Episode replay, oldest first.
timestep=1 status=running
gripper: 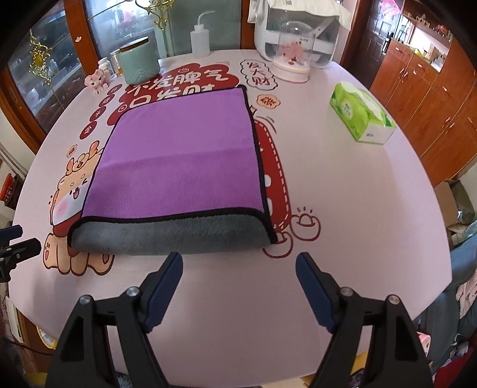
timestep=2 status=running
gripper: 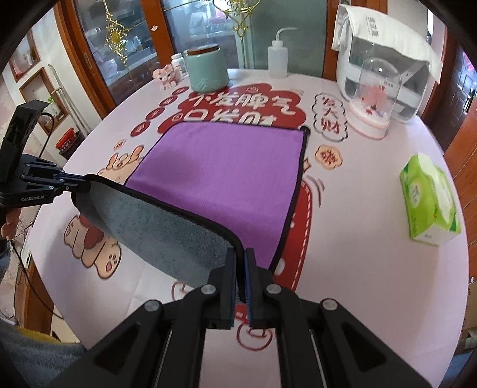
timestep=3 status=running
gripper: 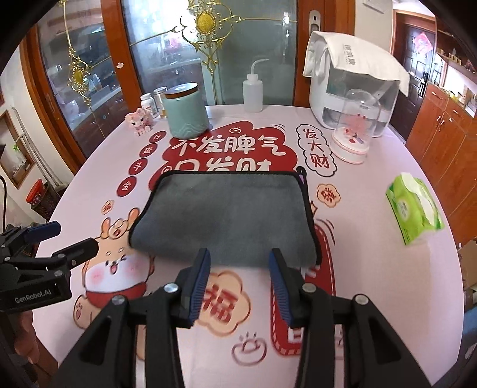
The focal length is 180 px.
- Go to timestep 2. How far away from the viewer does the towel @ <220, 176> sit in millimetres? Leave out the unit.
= 273
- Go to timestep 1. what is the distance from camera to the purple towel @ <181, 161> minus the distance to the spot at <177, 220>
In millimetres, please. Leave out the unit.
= 51
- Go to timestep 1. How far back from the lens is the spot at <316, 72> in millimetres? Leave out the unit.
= 433
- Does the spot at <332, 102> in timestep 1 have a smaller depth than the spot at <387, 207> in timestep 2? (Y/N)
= N
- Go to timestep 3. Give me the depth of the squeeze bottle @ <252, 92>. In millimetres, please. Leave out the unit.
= 483
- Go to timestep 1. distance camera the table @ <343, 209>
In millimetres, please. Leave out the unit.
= 232
